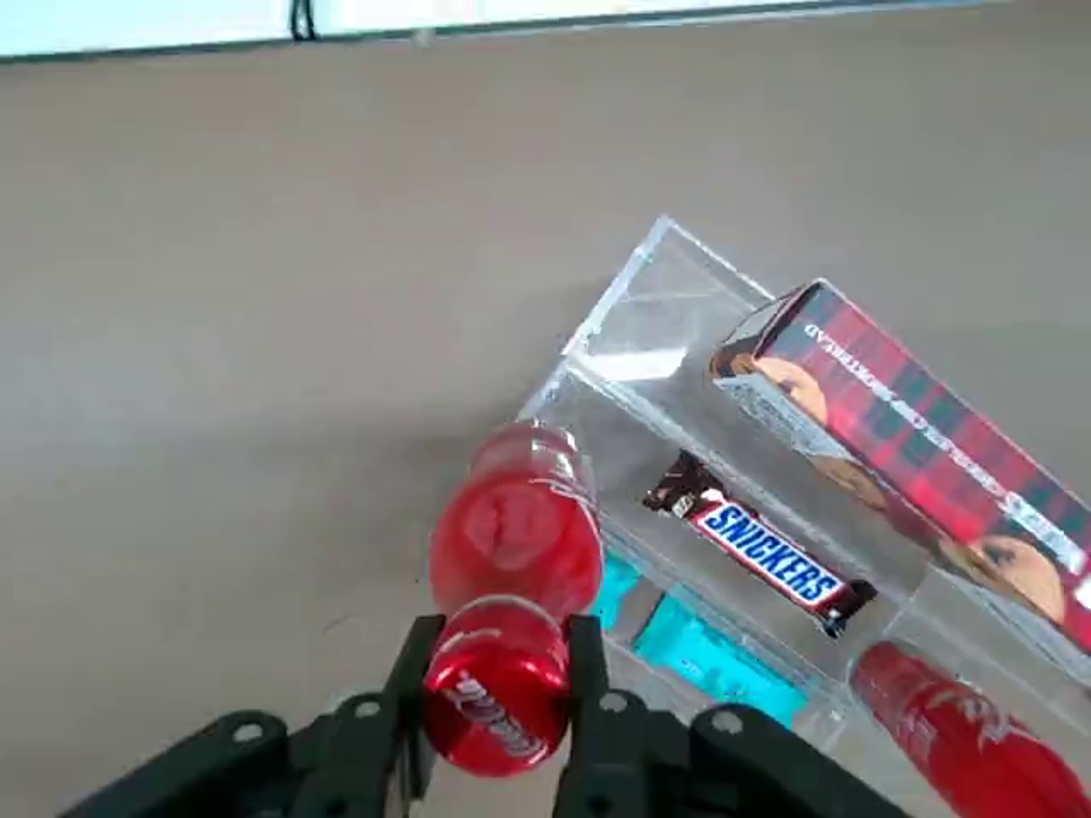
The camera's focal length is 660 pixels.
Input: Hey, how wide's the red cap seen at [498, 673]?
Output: 25 millimeters
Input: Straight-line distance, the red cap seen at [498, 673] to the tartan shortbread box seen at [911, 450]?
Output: 187 millimeters
